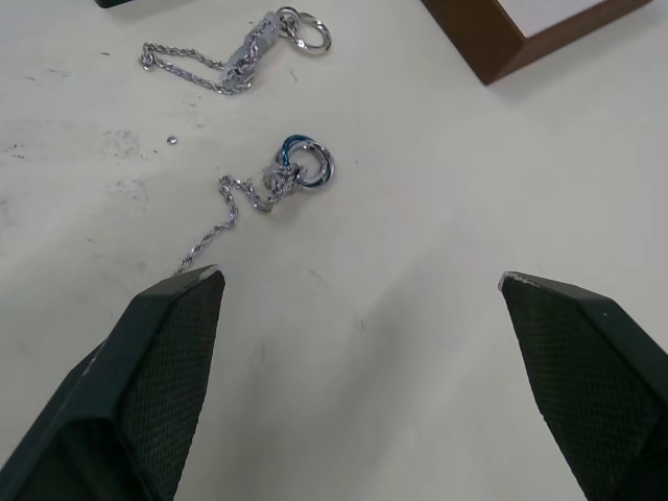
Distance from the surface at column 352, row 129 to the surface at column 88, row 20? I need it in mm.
104

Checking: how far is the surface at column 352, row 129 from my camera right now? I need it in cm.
16.2

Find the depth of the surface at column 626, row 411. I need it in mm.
62

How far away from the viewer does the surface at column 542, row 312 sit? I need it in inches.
3.3

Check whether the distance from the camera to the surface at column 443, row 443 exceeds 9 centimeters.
Yes.

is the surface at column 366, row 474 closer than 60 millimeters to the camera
No.

